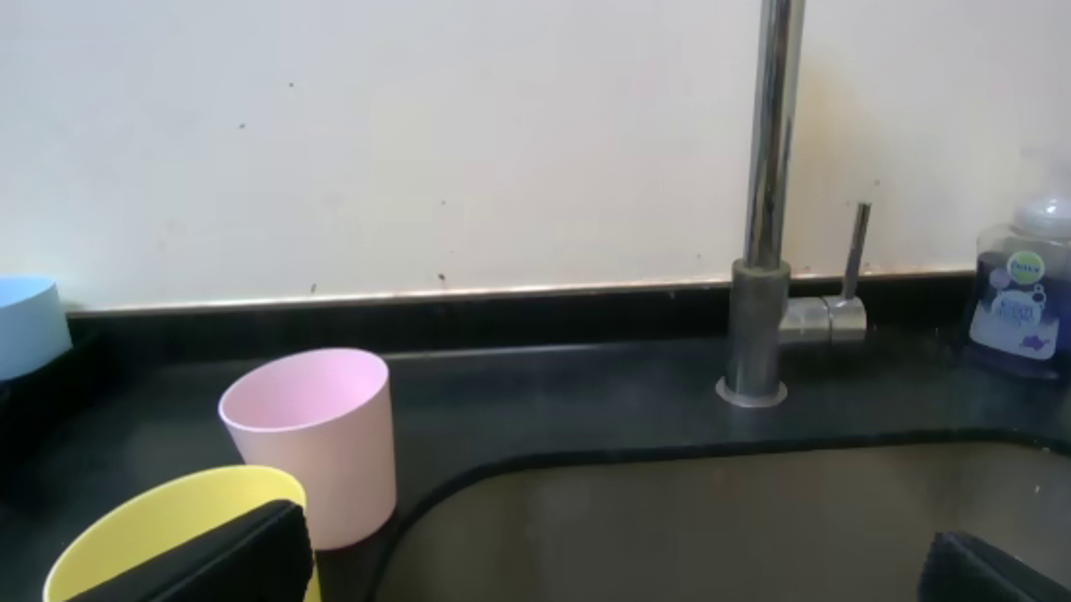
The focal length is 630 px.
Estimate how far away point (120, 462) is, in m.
0.396
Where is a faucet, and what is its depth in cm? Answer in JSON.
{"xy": [774, 321], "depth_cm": 40.0}
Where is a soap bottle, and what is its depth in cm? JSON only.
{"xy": [1044, 263], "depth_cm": 42.2}
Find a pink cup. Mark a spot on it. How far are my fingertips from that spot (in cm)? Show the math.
Where the fingertips would meet: at (616, 552), depth ≈ 9.7 cm
Pink cup: at (305, 408), depth ≈ 33.3 cm
Ahead = object depth - fingertip depth = 33.3 - 9.7 = 23.6 cm
Right of the fingertips ≈ -16.3 cm
Down from the fingertips ≈ 0.8 cm
Straight-line distance = sqrt(ahead^2 + right^2 + down^2) = sqrt(23.6^2 + (-16.3)^2 + 0.8^2) = 28.7 cm
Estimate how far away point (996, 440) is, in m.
0.395
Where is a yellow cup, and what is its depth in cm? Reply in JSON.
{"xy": [186, 506], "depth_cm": 24.7}
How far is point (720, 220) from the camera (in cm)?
48.3
